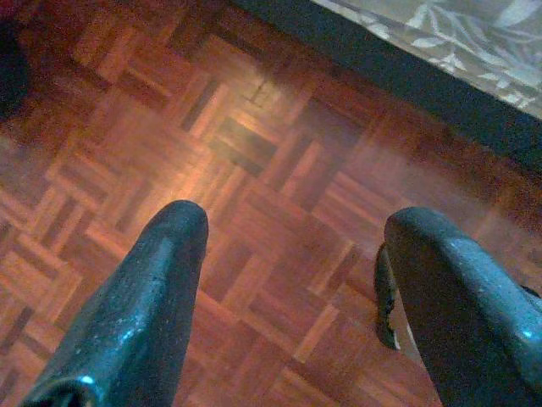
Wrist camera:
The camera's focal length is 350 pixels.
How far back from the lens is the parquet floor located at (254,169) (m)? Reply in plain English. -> The parquet floor located at (254,169) appears at a camera distance of 0.687 m.
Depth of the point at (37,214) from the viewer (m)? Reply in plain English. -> The range from the camera to the point at (37,214) is 0.735 m.
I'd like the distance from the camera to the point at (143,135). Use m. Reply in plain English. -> The picture puts the point at (143,135) at a depth of 0.711 m.
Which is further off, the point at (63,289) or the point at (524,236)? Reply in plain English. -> Of the pair the point at (63,289) and the point at (524,236), the one farther out is the point at (63,289).
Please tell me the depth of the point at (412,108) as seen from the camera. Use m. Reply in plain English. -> Along the camera's viewing axis, the point at (412,108) is 0.653 m out.
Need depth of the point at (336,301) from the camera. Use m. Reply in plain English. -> The point at (336,301) has a depth from the camera of 0.663 m.
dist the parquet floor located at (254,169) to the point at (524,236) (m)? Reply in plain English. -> The distance separating the parquet floor located at (254,169) and the point at (524,236) is roughly 0.526 m.
